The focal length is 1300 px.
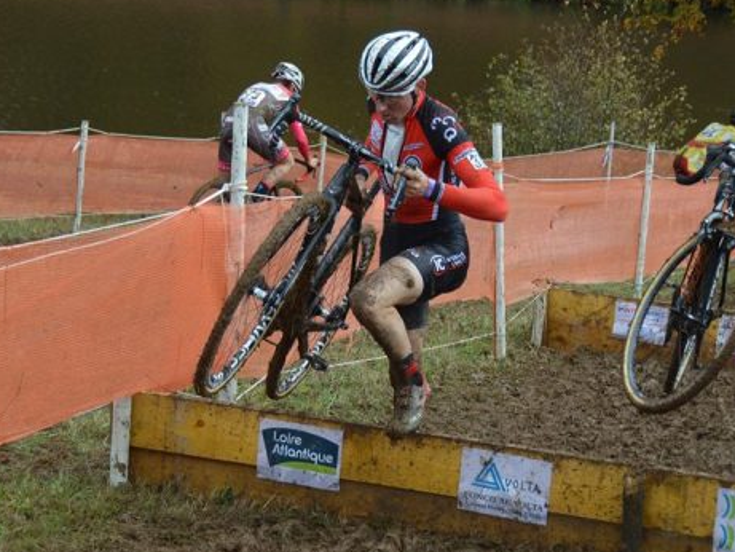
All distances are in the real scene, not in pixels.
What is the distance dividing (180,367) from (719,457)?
318 cm

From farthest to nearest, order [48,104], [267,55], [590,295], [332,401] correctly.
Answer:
[267,55] → [48,104] → [590,295] → [332,401]

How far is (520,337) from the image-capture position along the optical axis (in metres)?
10.4

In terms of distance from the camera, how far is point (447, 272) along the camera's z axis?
20.9ft

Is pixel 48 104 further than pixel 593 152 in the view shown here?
Yes

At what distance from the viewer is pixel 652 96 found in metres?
29.2

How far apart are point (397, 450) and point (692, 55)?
1578 inches

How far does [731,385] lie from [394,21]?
37104 millimetres

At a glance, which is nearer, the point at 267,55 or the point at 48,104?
the point at 48,104

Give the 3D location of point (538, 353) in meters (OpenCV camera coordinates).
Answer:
(1.29, 0.59, 9.90)

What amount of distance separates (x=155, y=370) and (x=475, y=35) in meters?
37.8

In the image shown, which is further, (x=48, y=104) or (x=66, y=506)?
(x=48, y=104)

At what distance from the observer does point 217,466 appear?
6.24 m

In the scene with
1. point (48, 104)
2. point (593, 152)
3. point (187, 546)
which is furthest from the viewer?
point (48, 104)

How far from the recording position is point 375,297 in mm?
6084

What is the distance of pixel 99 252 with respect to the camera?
6006 millimetres

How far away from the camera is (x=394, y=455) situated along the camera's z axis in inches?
237

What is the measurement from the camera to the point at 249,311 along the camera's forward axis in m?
6.08

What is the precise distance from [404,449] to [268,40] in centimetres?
3456

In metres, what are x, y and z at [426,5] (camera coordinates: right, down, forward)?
(2.30, -10.53, 50.74)

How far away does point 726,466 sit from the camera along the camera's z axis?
7456 mm

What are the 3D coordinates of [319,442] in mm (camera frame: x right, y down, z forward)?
(-224, 780, 6091)

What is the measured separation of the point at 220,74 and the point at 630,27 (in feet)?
59.4
